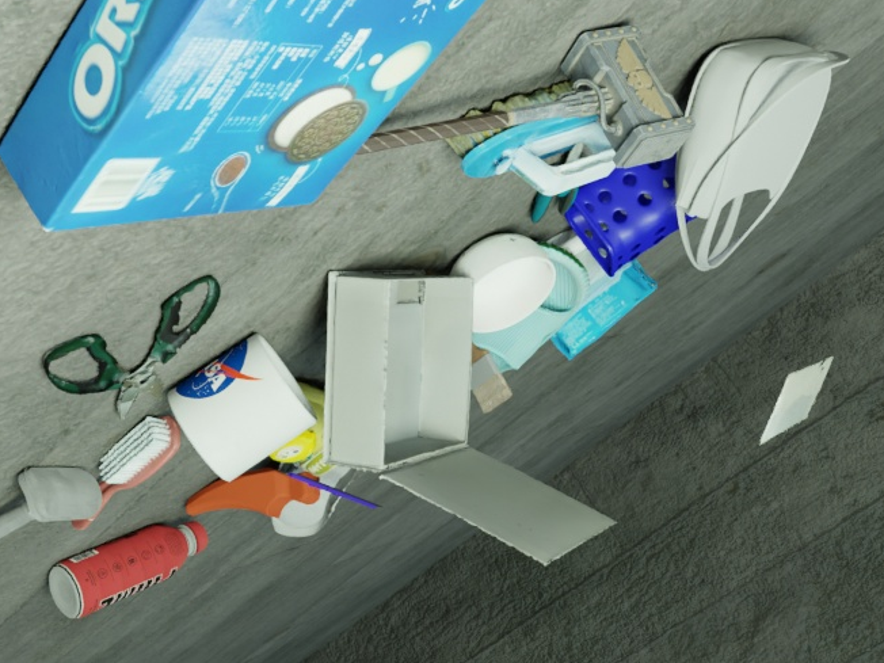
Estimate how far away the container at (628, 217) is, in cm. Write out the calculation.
Opposite edges: (573, 233), (676, 162)
Real size ≈ 12.3 cm
Size in pixels = √((676 − 573)² + (233 − 162)²) = 125 px
Focal length ≈ 1240 px
Depth = focal length × real size / size in pixels = 1240 × 12.3 / 125 = 122.0 cm
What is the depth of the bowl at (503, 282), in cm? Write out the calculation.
Opposite edges: (473, 302), (556, 270)
Real size ≈ 8.6 cm
Size in pixels = √((556 − 473)² + (302 − 270)²) = 89 px
Depth = focal length × real size / size in pixels = 1240 × 8.6 / 89 = 119.8 cm
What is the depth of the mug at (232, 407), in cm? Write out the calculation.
Opposite edges: (189, 442), (291, 373)
Real size ≈ 10.5 cm
Size in pixels = √((291 − 189)² + (442 − 373)²) = 123 px
Depth = focal length × real size / size in pixels = 1240 × 10.5 / 123 = 105.9 cm
